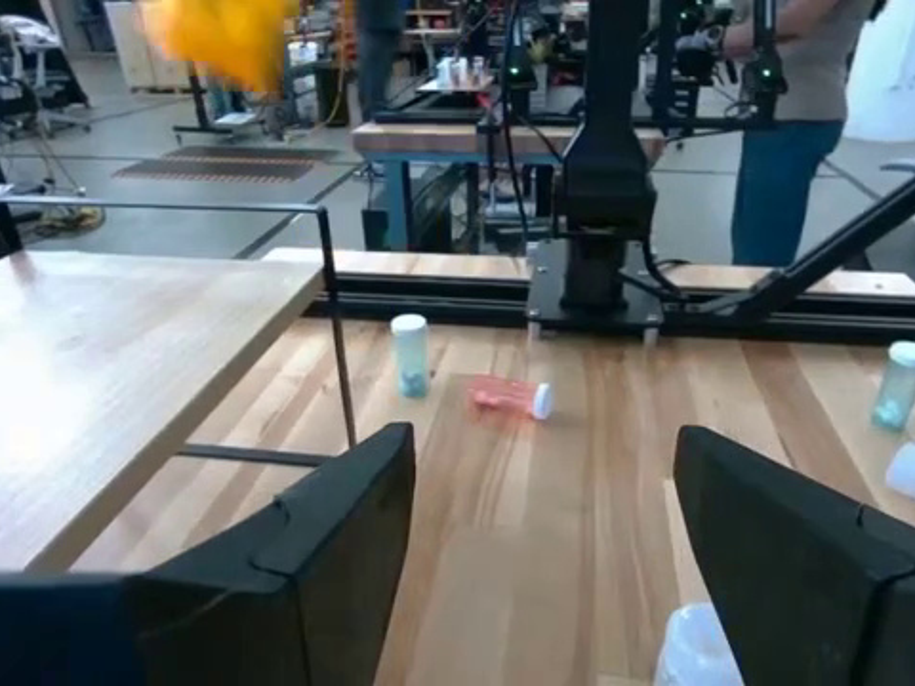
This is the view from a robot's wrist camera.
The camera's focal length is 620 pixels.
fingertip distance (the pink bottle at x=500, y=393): 37.2 cm.
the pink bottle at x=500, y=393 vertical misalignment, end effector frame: Down by 14.2 cm.
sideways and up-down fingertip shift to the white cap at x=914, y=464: Right by 24.2 cm, down by 14.0 cm.
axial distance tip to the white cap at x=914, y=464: 23.4 cm.
